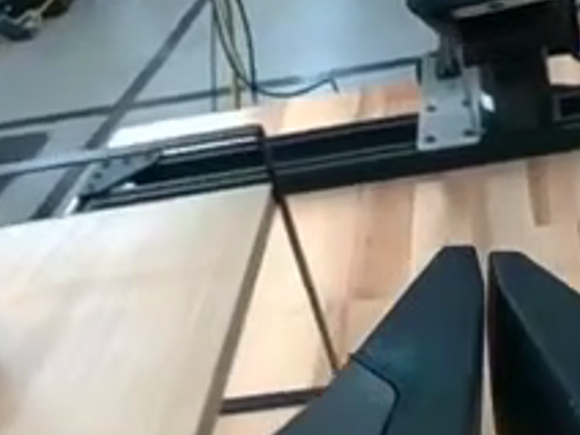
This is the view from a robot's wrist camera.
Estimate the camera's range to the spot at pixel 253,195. About 0.447 m
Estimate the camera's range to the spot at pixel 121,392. About 0.349 m
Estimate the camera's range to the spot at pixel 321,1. About 3.721 m
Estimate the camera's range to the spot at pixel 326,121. About 0.810 m
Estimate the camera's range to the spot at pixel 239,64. About 1.324 m
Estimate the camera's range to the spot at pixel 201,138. About 0.822 m
